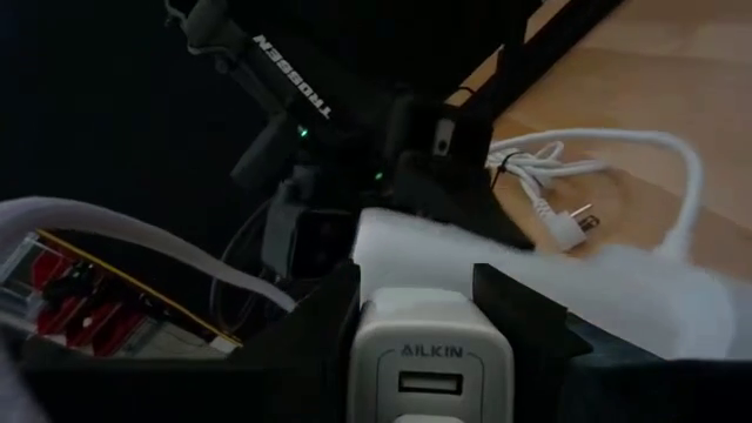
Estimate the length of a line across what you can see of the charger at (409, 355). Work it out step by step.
True size ≈ 2.9 cm
Edges: (350, 355), (512, 355)
Size in the image = 512 − 350 = 162 px
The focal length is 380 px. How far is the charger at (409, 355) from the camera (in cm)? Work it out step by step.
Depth = focal length × true size ÷ size in the image = 380 × 2.9 ÷ 162 = 6.8 cm
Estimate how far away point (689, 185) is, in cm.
29.9
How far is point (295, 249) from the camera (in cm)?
21.5
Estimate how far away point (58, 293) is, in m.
2.245
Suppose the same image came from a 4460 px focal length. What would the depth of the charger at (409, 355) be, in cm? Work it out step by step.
Depth = focal length × true size ÷ size in the image = 4460 × 2.9 ÷ 162 = 79.8 cm
